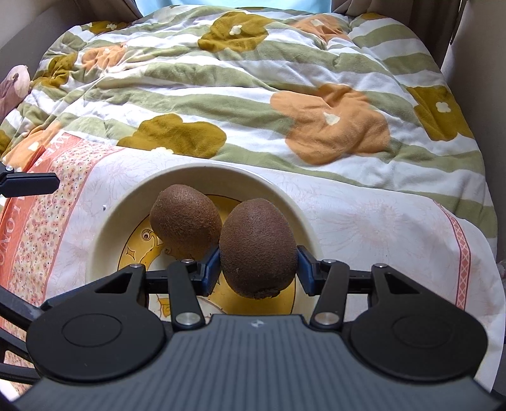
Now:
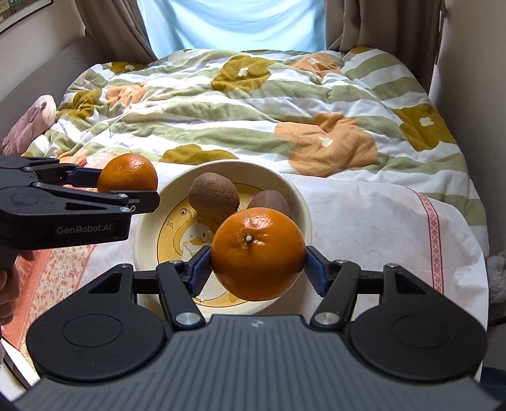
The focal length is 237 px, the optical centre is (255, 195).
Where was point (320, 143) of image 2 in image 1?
[324, 121]
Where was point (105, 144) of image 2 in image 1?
[78, 115]
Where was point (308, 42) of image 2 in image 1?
[310, 3]
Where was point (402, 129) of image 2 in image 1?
[417, 112]
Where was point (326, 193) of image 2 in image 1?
[343, 214]
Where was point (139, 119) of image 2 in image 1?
[115, 84]
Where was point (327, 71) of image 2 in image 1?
[332, 35]
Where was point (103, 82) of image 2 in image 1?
[81, 45]
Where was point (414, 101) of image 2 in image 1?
[429, 82]
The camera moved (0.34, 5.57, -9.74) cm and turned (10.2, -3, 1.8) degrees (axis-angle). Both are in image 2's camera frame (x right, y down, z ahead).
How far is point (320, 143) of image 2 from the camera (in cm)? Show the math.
In image 1: (324, 121)
Lens distortion: too large to triangulate
Estimated depth ≈ 60.3 cm
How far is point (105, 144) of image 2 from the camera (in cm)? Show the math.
In image 1: (78, 115)
Lens distortion: too large to triangulate
Estimated depth ≈ 79.6 cm
